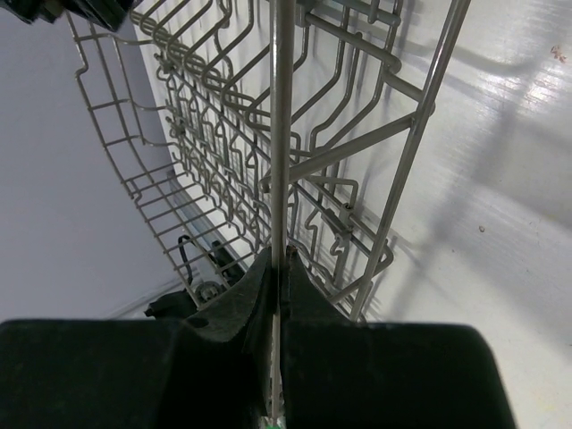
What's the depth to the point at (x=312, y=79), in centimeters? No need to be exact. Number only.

21

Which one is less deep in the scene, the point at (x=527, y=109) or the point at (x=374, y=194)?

point at (x=527, y=109)

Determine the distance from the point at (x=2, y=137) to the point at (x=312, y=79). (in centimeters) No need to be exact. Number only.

51

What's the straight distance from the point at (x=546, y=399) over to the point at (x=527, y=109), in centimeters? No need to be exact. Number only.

14

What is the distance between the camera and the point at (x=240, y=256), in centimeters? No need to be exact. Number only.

50

